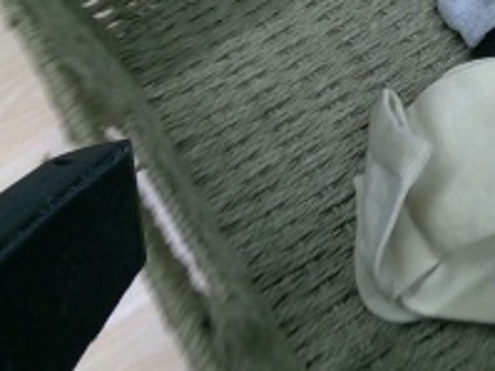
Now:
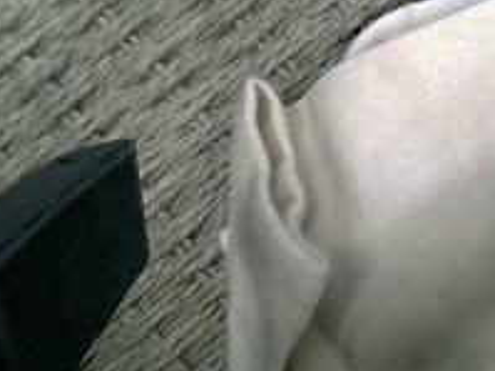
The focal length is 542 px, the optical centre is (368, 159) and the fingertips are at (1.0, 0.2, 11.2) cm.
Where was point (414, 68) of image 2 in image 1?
[476, 81]
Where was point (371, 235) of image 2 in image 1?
[449, 162]
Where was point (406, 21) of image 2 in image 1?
[472, 64]
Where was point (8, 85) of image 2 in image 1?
[242, 92]
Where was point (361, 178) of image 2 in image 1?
[445, 132]
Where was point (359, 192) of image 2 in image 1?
[444, 140]
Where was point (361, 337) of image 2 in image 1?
[440, 214]
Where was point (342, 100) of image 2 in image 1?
[437, 96]
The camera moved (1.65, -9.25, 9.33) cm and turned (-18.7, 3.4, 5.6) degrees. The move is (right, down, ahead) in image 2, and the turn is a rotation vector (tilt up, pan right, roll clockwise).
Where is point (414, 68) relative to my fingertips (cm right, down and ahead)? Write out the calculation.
In image 1: (476, 81)
Lens distortion: small
Without the rotation = (476, 81) rotated by (18.7, -3.4, -5.6) degrees = (435, -124)
Shift in y = -124 - 68 = -192 px
Pixels from centre = -124 - 159 = -283 px
Depth = (focal length × move down - pixels from centre × move ahead) / shift = (542 × (-9.25) - (-283) × 9.33) / (-192) = (-5013.5 - (-2640.39)) / (-192) = -2373.11 / (-192) = 12.4 cm
Right of the camera = (x - centre x) × depth / focal length = (414 - 368) × 12.4 / 542 = 1.1 cm
Down from the camera = (y - centre y) × depth / focal length = (68 - 159) × 12.4 / 542 = -2.1 cm
From the fingertips = (right, down, depth) - fingertips = (1.1, -2.1, 12.4) - (1.0, 0.2, 11.2) = (0.1, -2.3, 1.2) cm
Would the fingertips close on that exact spot? no
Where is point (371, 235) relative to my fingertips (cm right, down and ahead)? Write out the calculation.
In image 1: (449, 162)
Lens distortion: small
Without the rotation = (449, 162) rotated by (18.7, -3.4, -5.6) degrees = (411, -27)
Shift in y = -27 - 235 = -262 px
Pixels from centre = -27 - 159 = -186 px
Depth = (focal length × move down - pixels from centre × move ahead) / shift = (542 × (-9.25) - (-186) × 9.33) / (-262) = (-5013.5 - (-1735.38)) / (-262) = -3278.12 / (-262) = 12.5 cm
Right of the camera = (x - centre x) × depth / focal length = (371 - 368) × 12.5 / 542 = 0.1 cm
Down from the camera = (y - centre y) × depth / focal length = (235 - 159) × 12.5 / 542 = 1.8 cm
From the fingertips = (right, down, depth) - fingertips = (0.1, 1.8, 12.5) - (1.0, 0.2, 11.2) = (-0.9, 1.6, 1.3) cm
Would the fingertips close on that exact spot? no
